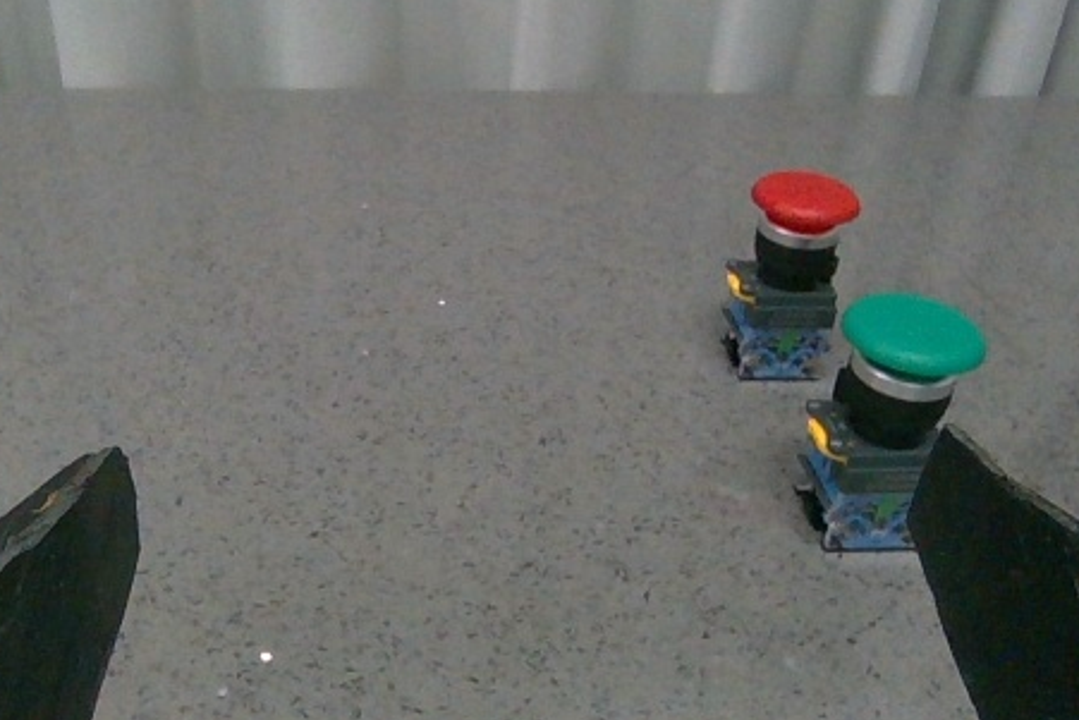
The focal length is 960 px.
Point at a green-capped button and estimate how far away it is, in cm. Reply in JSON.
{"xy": [910, 333], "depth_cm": 26.7}
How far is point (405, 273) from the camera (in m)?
0.446
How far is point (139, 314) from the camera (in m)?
0.416
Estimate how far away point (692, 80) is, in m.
0.685
